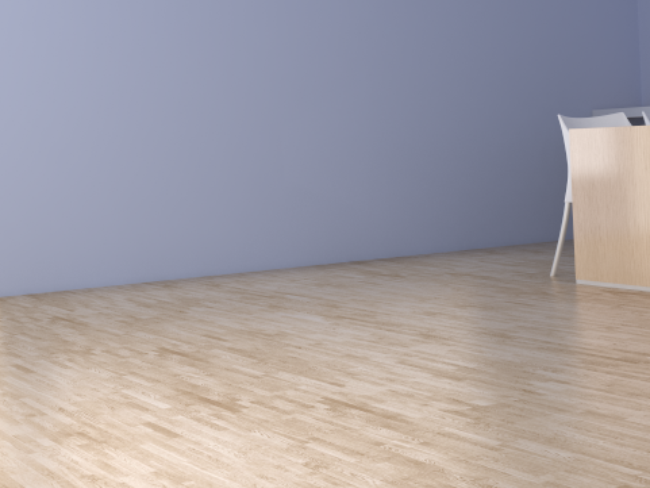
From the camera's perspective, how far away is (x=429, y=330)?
4.49m

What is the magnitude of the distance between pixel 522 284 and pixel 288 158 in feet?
5.57

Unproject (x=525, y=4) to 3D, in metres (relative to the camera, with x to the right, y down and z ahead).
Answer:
(1.28, -1.54, 7.75)

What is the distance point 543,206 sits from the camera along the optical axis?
25.9 feet

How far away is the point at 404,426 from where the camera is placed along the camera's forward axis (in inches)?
119

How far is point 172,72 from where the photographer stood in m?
6.41

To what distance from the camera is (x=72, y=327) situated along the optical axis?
15.9 feet

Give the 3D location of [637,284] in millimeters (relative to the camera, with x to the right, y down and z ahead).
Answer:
(1356, 170, 5416)

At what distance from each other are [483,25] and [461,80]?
0.40 metres

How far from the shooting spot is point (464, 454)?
2.75 meters

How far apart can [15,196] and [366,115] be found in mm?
2210

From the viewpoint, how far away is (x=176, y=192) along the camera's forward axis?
21.2 feet

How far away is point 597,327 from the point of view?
14.6 ft

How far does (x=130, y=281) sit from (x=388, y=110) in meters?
1.93

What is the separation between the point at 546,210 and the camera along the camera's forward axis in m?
7.92

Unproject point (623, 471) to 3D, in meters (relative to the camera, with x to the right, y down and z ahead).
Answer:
(0.61, 0.47, 2.60)

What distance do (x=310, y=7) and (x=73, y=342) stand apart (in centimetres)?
309

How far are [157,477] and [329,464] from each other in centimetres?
38

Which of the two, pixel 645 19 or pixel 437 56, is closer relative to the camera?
pixel 437 56

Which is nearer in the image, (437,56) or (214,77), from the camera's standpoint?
(214,77)

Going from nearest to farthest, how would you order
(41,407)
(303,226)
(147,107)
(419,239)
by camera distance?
(41,407) < (147,107) < (303,226) < (419,239)

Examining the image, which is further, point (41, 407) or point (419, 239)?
point (419, 239)

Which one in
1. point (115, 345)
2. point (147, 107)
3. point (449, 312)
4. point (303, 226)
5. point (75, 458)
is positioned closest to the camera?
point (75, 458)
